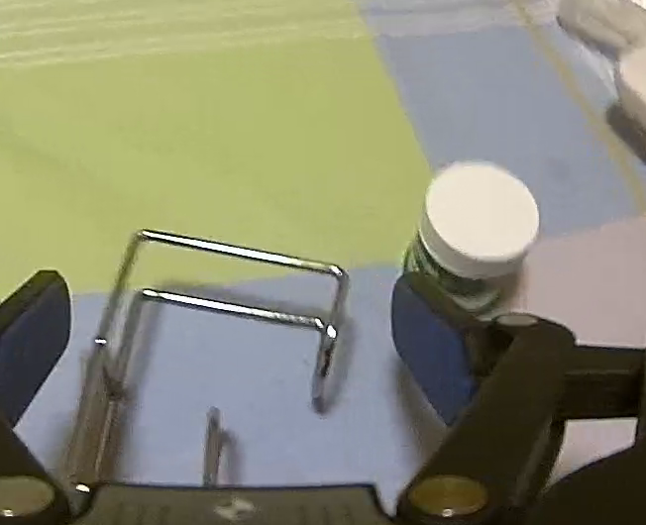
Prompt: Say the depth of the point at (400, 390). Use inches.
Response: I'd say 7.7 inches.

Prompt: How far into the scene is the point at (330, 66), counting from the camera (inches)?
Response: Its depth is about 10.2 inches.

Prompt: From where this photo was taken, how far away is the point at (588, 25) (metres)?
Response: The camera is 0.270 metres from the point at (588, 25).

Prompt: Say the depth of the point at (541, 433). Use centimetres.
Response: It's about 8.1 centimetres away.

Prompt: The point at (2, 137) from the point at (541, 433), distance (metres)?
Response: My estimate is 0.202 metres.

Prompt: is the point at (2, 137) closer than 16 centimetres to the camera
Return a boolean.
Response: false

